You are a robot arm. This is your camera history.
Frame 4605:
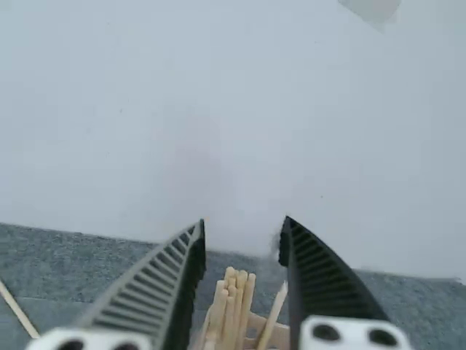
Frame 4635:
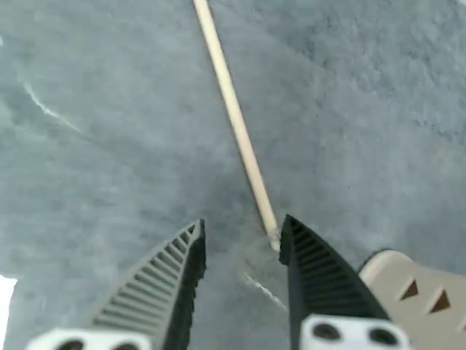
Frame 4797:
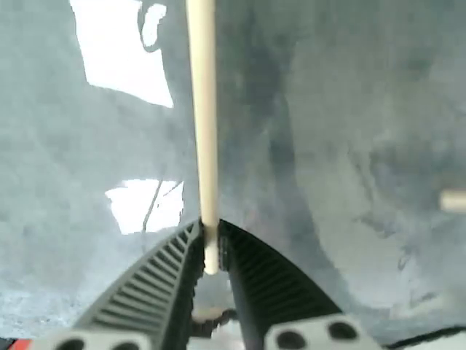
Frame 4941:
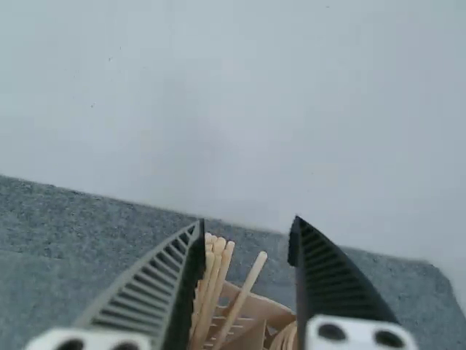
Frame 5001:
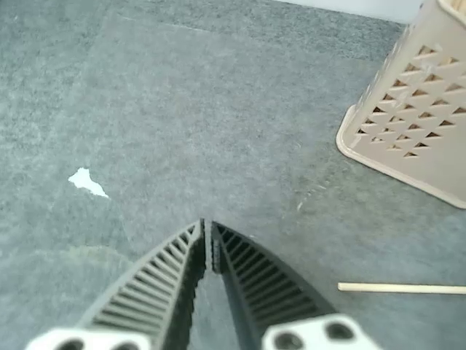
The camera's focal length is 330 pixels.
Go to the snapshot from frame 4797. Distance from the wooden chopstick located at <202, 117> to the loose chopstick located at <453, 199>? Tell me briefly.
Just about 0.094 metres.
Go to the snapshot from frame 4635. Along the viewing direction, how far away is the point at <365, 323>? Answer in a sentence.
The depth is 0.075 metres.
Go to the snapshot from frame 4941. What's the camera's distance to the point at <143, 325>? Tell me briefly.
Estimated at 0.079 metres.
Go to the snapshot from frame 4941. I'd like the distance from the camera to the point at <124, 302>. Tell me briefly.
Estimated at 0.085 metres.
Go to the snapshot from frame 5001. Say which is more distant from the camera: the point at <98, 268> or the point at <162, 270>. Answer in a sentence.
That's the point at <98, 268>.
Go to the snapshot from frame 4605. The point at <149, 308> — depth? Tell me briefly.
0.084 metres or so.
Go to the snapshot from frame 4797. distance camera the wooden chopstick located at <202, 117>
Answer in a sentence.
It's 0.087 metres away.
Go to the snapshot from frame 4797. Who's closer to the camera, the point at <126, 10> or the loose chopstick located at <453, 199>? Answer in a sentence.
The point at <126, 10> is nearer the lens.
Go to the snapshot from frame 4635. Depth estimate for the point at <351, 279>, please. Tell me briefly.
Close to 0.093 metres.
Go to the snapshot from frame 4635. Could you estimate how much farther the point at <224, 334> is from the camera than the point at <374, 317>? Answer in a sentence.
The point at <224, 334> sits 0.093 metres further back.
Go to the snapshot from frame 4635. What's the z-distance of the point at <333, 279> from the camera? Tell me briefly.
Looks like 0.094 metres.
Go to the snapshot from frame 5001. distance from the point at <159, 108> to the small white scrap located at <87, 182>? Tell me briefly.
Somewhere around 0.080 metres.
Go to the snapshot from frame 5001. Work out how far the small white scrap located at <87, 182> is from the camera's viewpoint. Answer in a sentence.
The camera is 0.242 metres from the small white scrap located at <87, 182>.
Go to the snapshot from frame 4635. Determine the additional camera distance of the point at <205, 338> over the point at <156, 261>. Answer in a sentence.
The point at <205, 338> is farther by 0.071 metres.
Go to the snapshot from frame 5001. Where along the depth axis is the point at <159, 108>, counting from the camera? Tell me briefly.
About 0.267 metres from the camera.
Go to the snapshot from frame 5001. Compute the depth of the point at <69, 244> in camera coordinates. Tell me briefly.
0.226 metres or so.
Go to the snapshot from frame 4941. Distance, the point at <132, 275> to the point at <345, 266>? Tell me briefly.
Around 0.062 metres.
